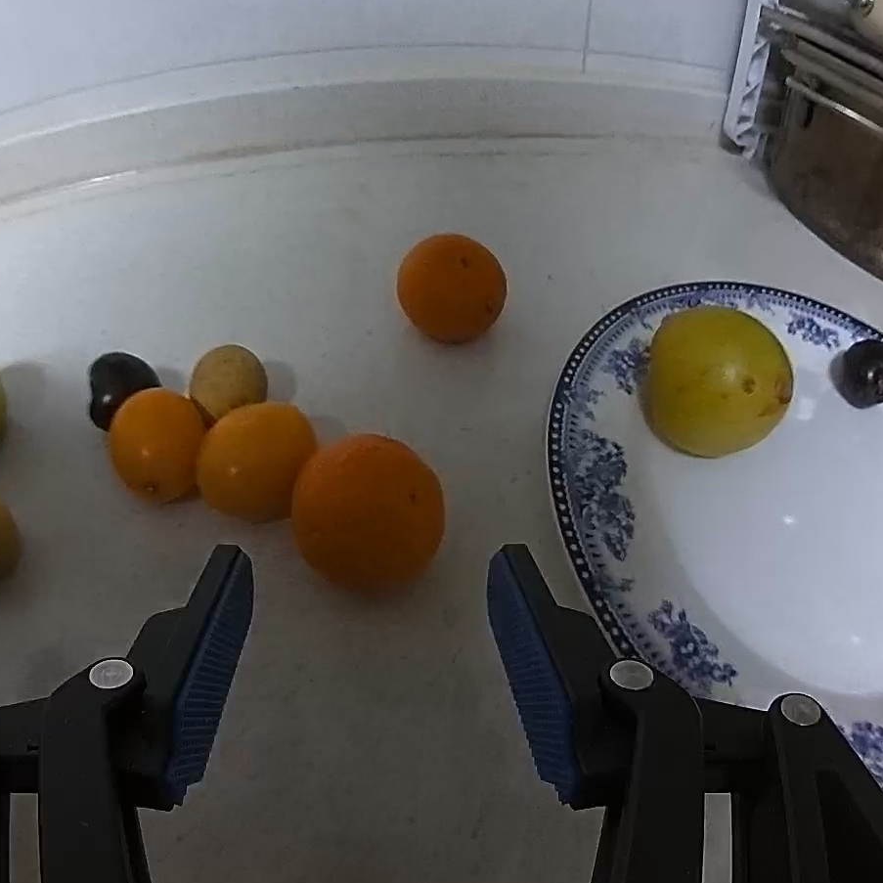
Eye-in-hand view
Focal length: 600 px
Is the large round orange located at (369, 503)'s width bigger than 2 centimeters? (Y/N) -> Y
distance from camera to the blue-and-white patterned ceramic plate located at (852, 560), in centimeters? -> 14.5
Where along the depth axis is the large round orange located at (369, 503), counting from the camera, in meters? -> 0.137
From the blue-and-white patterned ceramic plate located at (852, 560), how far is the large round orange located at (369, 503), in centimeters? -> 16.0
